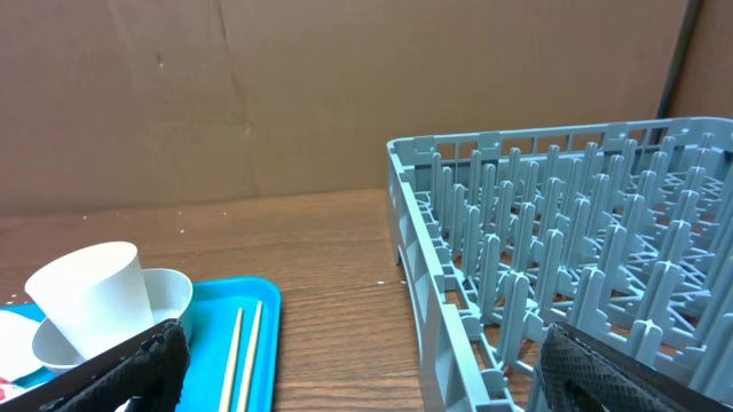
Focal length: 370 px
Camera-to-cup at (99, 291) range, in cm?
Approximately 28.5 centimetres.

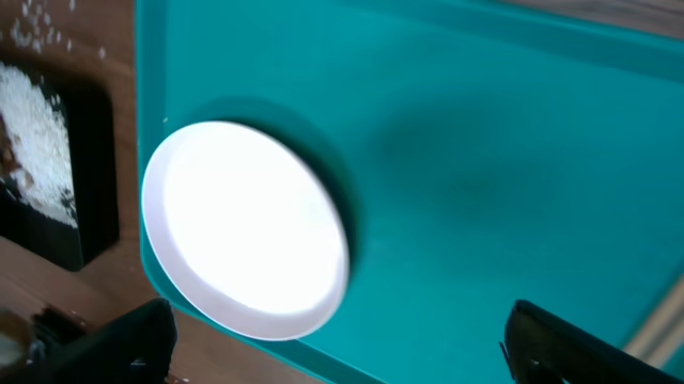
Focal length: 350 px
Camera-to-large white plate at (247, 228) range, in cm?
Approximately 29.6 centimetres.

